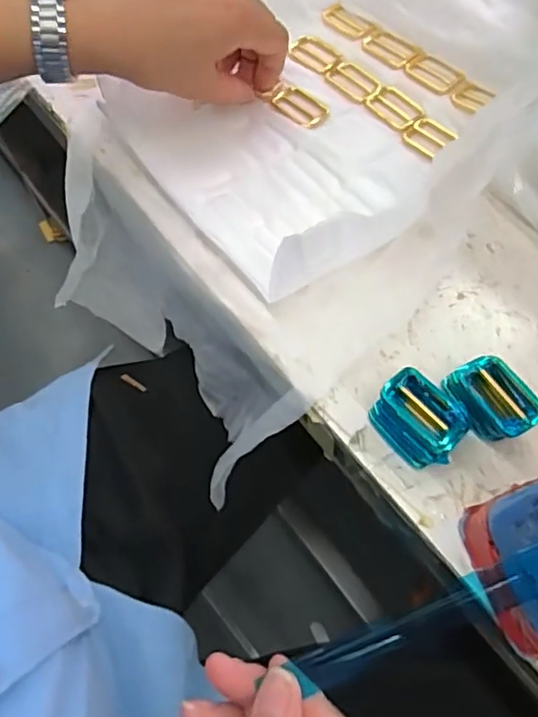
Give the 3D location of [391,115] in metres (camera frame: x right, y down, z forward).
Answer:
(0.096, -0.191, 0.458)

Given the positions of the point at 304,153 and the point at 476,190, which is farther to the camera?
the point at 304,153

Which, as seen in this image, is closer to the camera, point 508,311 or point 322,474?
point 508,311

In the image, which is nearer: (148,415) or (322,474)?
(148,415)

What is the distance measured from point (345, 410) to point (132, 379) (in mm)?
213

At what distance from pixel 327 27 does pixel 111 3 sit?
22.3 centimetres

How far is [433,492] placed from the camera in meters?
0.340

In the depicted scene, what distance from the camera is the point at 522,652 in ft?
0.991

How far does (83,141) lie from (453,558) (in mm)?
393

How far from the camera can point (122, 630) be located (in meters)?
0.379

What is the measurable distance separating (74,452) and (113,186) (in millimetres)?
203

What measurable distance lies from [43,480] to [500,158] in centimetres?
37.8

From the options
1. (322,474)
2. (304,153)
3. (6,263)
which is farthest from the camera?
(6,263)

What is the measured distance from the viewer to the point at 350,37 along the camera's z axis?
0.498 meters

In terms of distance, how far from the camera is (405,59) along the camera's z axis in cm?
48.4

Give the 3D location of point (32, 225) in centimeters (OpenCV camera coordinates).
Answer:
(-56.0, -31.7, 137.1)

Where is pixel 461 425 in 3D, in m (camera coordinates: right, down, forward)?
(0.104, 0.035, 0.333)

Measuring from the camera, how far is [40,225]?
1.369 meters

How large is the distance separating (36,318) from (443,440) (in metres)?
1.185

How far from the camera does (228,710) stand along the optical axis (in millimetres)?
281

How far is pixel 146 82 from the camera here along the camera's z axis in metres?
0.397

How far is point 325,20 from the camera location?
508 mm

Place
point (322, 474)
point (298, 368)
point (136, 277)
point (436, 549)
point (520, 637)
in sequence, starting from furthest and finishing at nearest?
point (322, 474) > point (136, 277) > point (298, 368) > point (436, 549) > point (520, 637)
